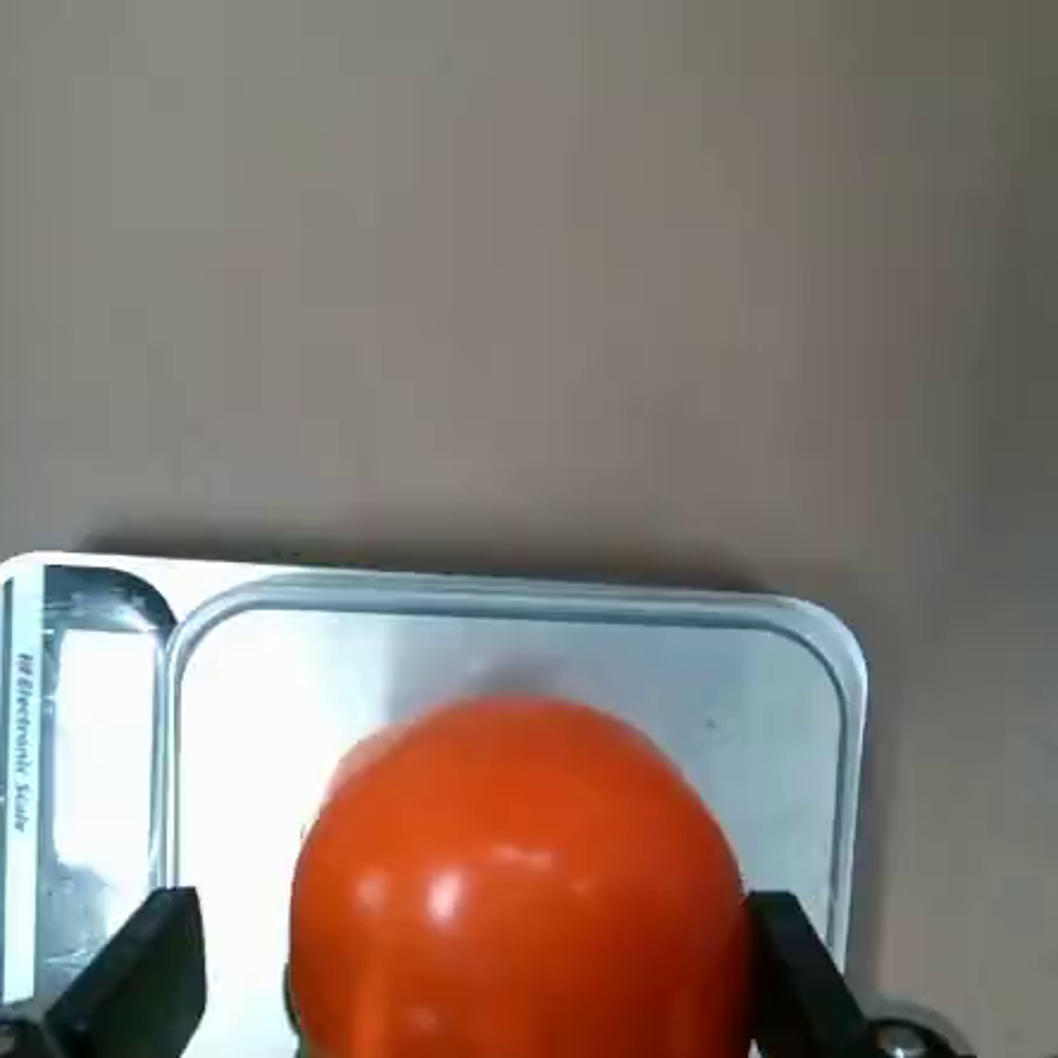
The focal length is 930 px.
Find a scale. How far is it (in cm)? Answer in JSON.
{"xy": [253, 739], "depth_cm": 19.5}
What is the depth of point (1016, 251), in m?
0.218
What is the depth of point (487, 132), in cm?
21.6
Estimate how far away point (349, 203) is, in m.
0.218
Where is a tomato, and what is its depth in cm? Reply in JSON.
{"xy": [518, 930], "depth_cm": 11.7}
